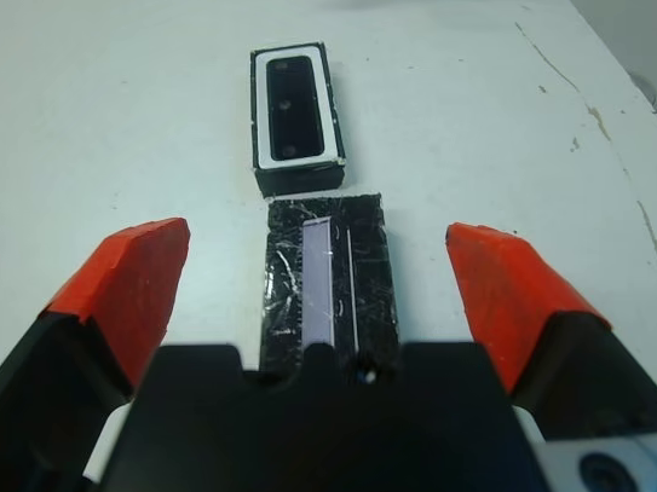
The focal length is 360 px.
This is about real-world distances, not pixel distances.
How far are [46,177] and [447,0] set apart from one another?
1.111 ft

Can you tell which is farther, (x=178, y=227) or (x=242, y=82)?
(x=242, y=82)

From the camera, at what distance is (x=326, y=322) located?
149 mm

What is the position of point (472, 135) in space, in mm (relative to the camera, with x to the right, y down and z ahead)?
(91, -69, 235)

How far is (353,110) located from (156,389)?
0.772 feet

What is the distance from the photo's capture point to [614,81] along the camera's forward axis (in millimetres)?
255

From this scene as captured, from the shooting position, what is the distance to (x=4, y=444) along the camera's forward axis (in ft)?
0.176

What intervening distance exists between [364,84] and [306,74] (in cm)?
5.2

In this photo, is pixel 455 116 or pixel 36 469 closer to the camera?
pixel 36 469

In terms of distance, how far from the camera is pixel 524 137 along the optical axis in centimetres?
23.2

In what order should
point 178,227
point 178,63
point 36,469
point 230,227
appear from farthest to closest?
point 178,63 > point 230,227 > point 178,227 > point 36,469

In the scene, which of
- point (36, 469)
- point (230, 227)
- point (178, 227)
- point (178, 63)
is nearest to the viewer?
point (36, 469)

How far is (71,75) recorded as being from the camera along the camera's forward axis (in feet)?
0.967

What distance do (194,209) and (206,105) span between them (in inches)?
3.71

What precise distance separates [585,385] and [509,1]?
35.3cm

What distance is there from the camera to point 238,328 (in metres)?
0.174

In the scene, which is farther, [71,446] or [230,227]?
[230,227]

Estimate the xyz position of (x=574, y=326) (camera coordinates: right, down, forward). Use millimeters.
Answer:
(47, 16, 70)

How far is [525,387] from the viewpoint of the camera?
7.9 cm

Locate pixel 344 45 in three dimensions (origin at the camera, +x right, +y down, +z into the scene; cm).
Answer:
(1.2, -15.8, 29.5)

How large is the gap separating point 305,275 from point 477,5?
29.4 cm

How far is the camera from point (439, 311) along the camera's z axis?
0.175m

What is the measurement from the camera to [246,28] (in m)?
0.316
